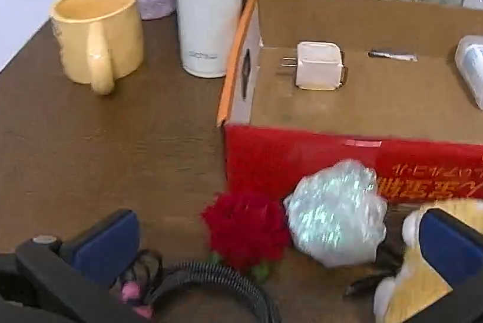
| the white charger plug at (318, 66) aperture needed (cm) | 5 |
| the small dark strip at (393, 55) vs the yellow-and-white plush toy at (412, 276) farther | small dark strip |
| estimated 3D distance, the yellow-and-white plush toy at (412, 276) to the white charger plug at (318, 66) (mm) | 243 |
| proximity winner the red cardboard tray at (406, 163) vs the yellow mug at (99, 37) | red cardboard tray |
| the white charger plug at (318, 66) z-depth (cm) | 43 |
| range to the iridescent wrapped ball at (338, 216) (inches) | 11 |
